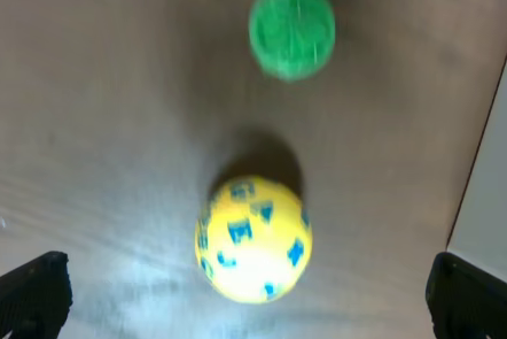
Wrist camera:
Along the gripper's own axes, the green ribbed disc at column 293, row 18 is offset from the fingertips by 30 millimeters to the right, 40 millimeters up and 158 millimeters forward.
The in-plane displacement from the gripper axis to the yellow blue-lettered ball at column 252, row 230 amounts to 5 millimeters to the right and 48 millimeters down.
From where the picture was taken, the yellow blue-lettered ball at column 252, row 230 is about 183 millimeters away.
